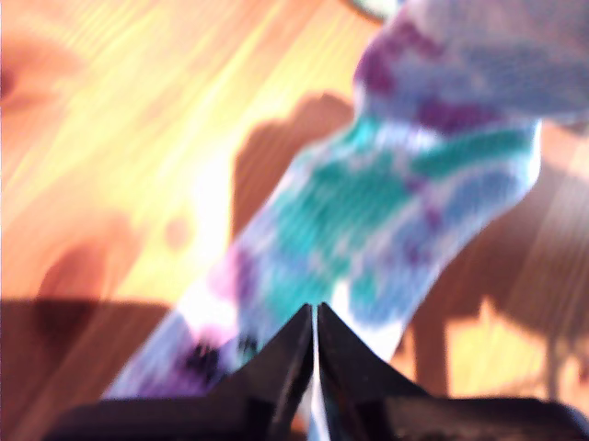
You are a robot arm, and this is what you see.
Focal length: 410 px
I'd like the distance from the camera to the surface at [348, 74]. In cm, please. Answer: 18.1 centimeters
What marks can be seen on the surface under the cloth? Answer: It has wood grain with darker reddish-brown knots.
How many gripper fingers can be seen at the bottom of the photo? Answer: There are two gripper fingers.
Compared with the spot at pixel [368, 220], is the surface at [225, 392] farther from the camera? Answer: Nope
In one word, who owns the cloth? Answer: Unknown
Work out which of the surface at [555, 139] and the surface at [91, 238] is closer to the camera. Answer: The surface at [91, 238]
